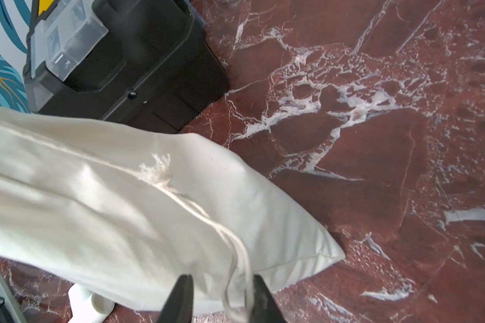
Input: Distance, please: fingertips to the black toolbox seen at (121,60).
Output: 23.1 centimeters.
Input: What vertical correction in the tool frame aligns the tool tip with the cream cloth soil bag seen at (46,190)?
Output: 2.4 centimeters up.
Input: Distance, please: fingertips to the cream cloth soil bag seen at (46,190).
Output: 8.7 centimeters.
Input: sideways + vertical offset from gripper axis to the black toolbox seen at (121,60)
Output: 10.3 centimeters left, 5.5 centimeters up.
